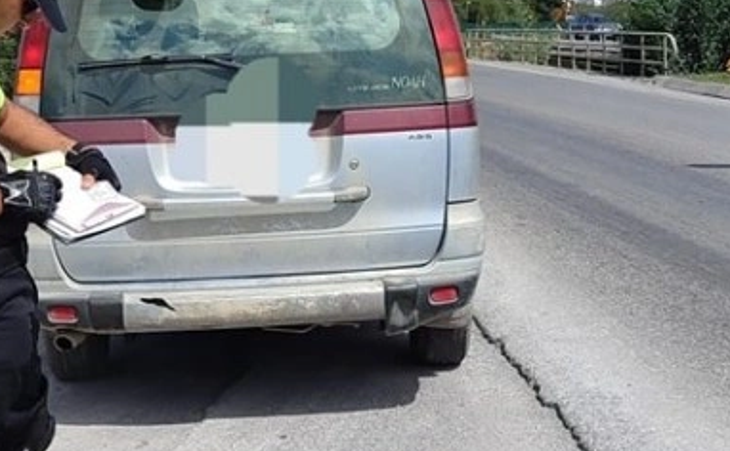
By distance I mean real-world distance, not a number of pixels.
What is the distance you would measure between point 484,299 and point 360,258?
2.37 m

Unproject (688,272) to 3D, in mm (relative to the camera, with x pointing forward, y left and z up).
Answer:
(7498, -1941, -282)

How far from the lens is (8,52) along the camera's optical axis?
15.6 m

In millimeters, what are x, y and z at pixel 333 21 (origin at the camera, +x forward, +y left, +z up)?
(4658, 119, 758)

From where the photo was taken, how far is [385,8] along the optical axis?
4708mm

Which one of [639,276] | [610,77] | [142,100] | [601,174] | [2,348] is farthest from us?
[610,77]

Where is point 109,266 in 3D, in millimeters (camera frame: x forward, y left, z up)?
(4580, 946, -152)

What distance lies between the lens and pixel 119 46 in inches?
180

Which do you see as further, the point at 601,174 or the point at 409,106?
the point at 601,174

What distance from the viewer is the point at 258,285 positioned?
181 inches

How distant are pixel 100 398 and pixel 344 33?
73.3 inches

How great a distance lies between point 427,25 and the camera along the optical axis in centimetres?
471

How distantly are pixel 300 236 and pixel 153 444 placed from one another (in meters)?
0.96

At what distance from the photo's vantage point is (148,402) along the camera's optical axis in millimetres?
5133

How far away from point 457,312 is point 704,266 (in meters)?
3.23

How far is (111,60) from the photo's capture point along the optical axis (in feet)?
14.9

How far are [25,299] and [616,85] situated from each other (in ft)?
90.1

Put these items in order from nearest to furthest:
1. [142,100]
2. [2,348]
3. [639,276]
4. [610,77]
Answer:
1. [2,348]
2. [142,100]
3. [639,276]
4. [610,77]

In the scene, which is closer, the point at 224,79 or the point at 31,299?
the point at 31,299

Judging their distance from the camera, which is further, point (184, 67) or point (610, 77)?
point (610, 77)

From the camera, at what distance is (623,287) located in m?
7.11

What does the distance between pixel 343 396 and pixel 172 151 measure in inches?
52.3

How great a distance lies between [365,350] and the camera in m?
5.88
